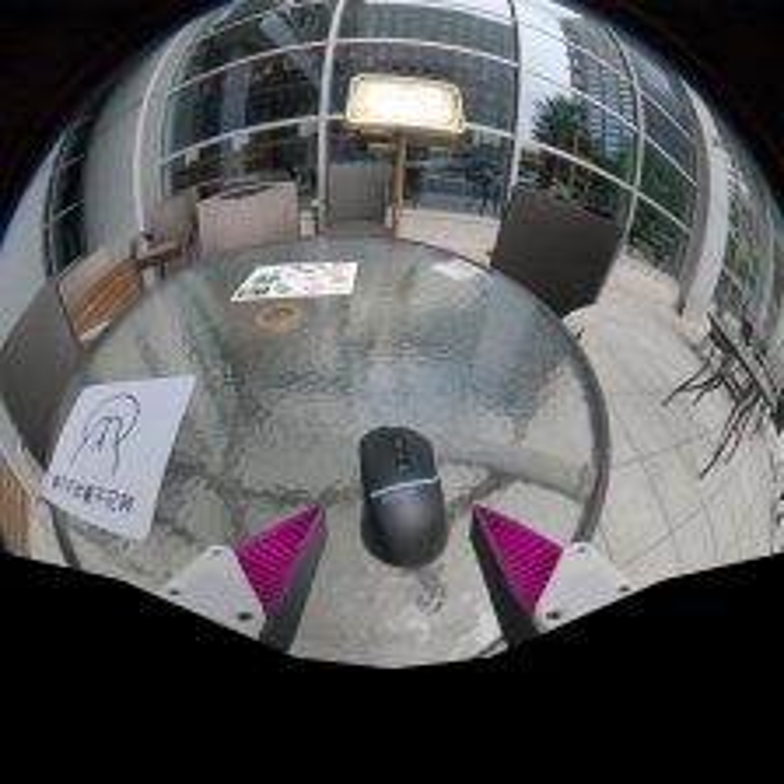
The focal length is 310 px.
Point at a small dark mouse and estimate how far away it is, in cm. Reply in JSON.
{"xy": [404, 516], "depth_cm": 18.3}
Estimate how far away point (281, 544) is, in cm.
11.0
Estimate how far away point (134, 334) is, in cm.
39.6
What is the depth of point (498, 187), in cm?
255.9
